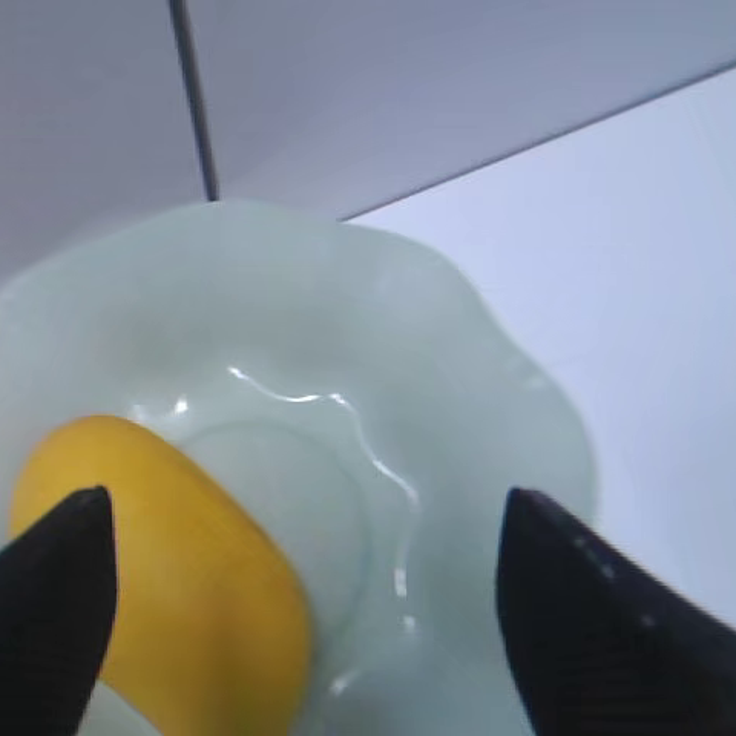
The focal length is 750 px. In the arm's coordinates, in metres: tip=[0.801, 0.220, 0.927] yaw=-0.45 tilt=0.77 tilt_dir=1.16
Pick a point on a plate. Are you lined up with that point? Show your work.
Plate: at (322, 361)
Where the gripper would land if it went straight down: (309, 613)
Offset right in the image: about 0.005 m
Offset up in the image: about 0.089 m
Image right, in the arm's axes = (cos(yaw), sin(yaw)) = (cos(-0.45), sin(-0.45)) = (0.900, -0.435)
Image up, in the arm's axes = (-sin(yaw), cos(yaw)) = (0.435, 0.900)
Move = offset right * image right + offset up * image up = 0.005 * (0.900, -0.435) + 0.089 * (0.435, 0.900) = (0.043, 0.078) m
Goal = tip + move = (0.801, 0.220) + (0.043, 0.078) = (0.844, 0.298) m
Distance to move = sqrt(0.043^2 + 0.078^2) = 0.089 m
Lined up (within 0.02 m)? 0.089 >= 0.02, so no
